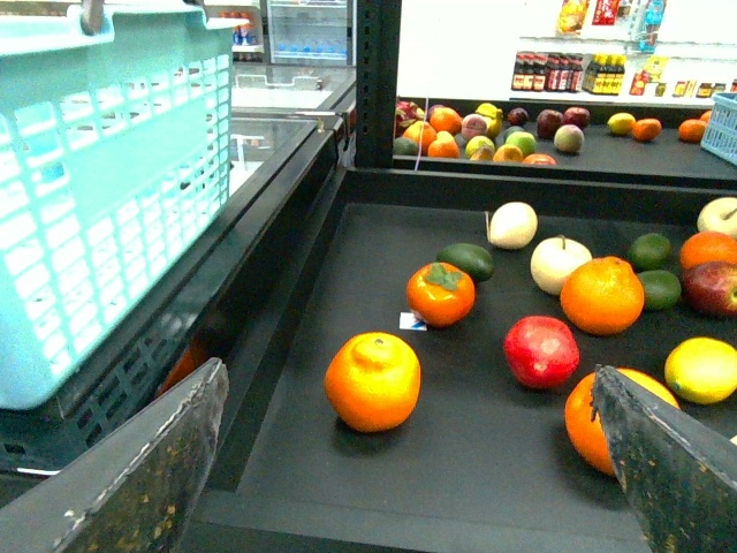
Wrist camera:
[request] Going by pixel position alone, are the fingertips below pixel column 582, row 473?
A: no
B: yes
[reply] A
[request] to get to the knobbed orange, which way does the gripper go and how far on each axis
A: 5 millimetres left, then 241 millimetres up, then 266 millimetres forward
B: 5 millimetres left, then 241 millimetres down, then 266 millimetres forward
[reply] B
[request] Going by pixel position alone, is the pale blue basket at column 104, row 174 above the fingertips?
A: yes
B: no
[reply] A
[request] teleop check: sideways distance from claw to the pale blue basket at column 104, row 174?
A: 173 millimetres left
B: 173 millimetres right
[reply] A
